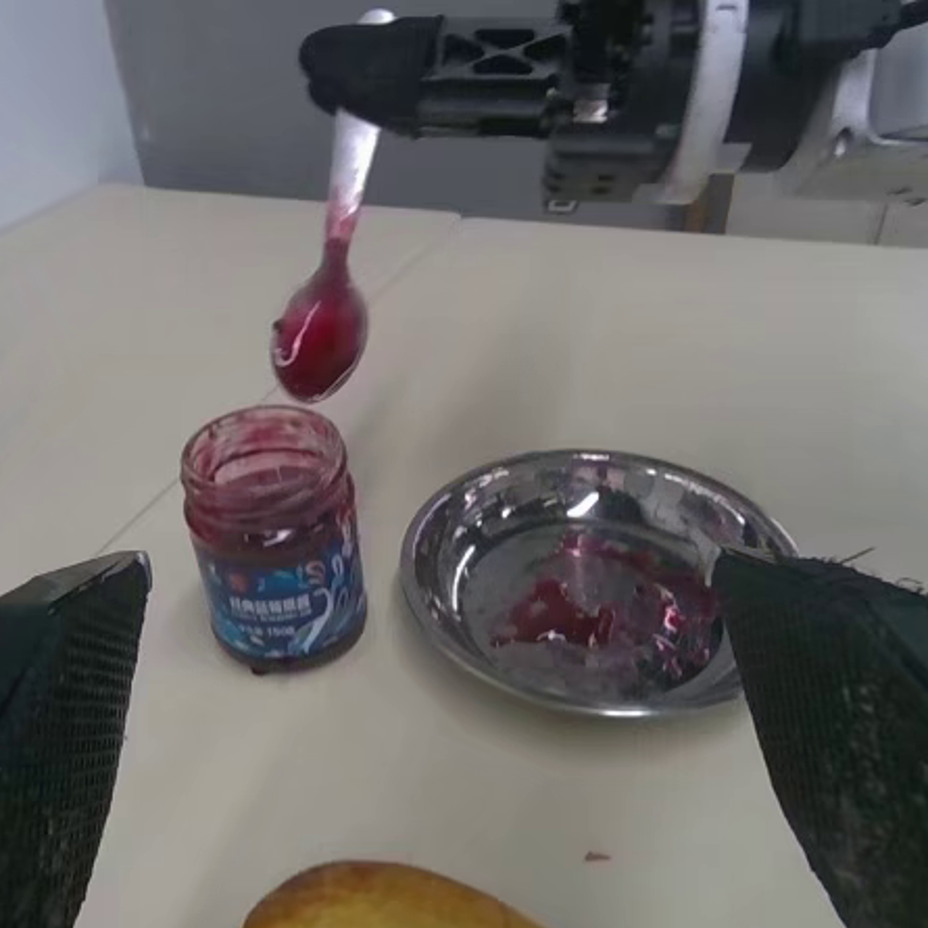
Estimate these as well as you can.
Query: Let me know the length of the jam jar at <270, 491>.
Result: It's about 0.088 m long.
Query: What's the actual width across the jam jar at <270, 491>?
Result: About 0.051 m across.
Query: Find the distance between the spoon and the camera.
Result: Approximately 0.302 m.
